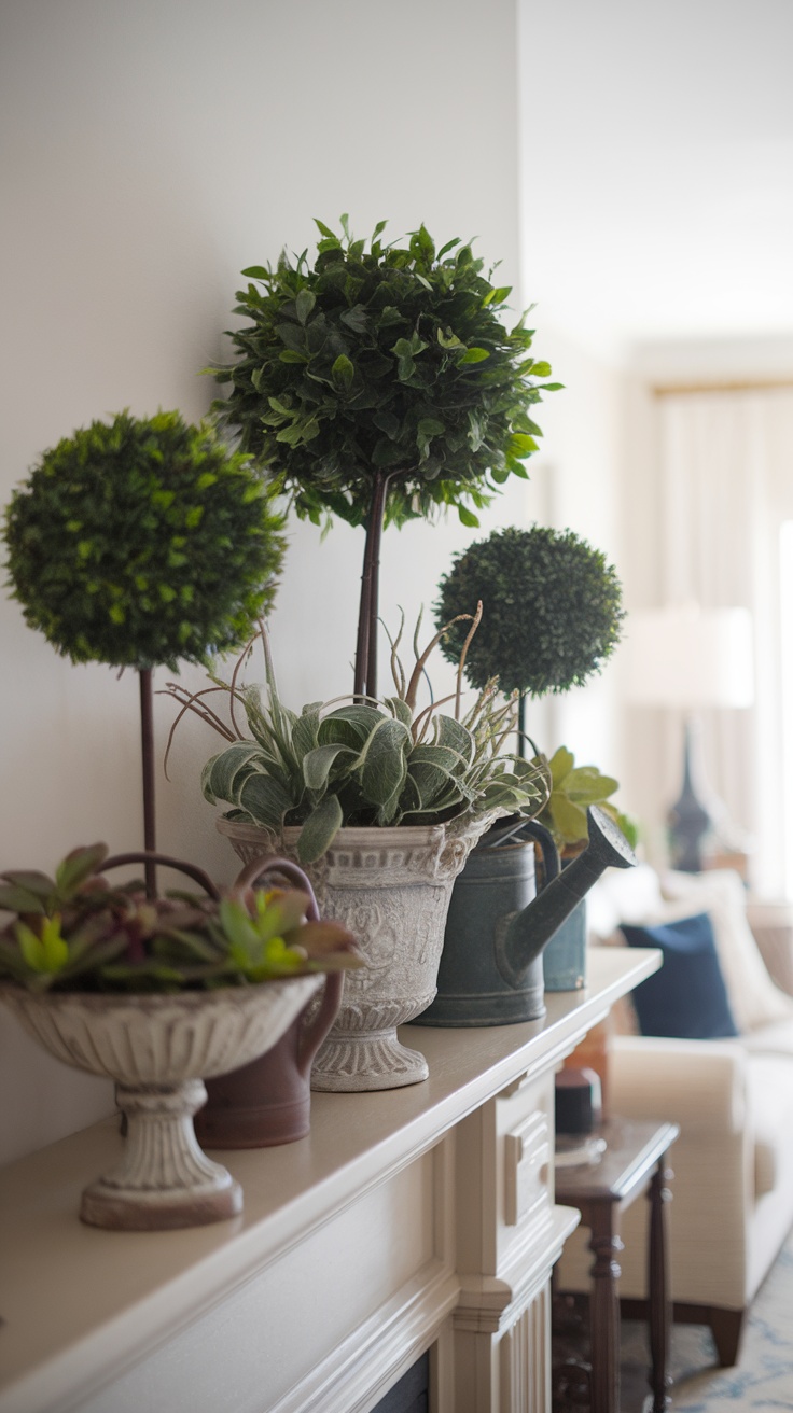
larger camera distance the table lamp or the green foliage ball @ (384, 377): the table lamp
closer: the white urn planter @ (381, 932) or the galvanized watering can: the white urn planter
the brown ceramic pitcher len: 0.18 m
